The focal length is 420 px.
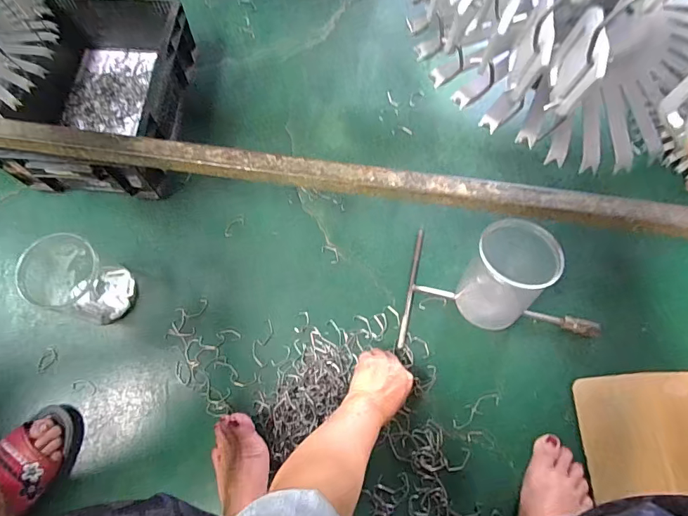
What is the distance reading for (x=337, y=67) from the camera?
798 mm

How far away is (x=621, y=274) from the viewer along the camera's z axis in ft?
2.10

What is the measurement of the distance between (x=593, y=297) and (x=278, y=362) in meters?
0.48

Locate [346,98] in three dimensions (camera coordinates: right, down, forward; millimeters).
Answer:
(2, -293, 774)

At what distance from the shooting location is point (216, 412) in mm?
588

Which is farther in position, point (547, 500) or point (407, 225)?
point (407, 225)

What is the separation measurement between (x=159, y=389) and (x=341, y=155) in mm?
474

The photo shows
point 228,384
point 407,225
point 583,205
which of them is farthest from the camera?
point 407,225

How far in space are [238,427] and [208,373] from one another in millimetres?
110

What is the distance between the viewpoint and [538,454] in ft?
1.88

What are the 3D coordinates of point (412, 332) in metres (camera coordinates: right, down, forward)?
(0.103, 0.114, 0.633)

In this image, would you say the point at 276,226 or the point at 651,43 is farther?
the point at 276,226

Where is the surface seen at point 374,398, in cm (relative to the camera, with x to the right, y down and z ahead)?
(3.5, 17.0, 49.6)

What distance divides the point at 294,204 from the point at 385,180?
0.692ft

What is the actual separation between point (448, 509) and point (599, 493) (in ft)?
0.66

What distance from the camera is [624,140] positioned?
25.5 centimetres

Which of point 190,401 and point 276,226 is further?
point 276,226

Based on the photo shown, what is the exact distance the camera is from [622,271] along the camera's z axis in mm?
640

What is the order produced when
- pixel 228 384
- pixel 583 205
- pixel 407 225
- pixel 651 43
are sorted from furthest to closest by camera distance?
1. pixel 407 225
2. pixel 228 384
3. pixel 583 205
4. pixel 651 43

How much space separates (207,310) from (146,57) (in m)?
0.53

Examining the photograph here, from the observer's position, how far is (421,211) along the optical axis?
690mm

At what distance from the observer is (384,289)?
0.66m

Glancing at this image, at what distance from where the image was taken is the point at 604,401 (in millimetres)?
606
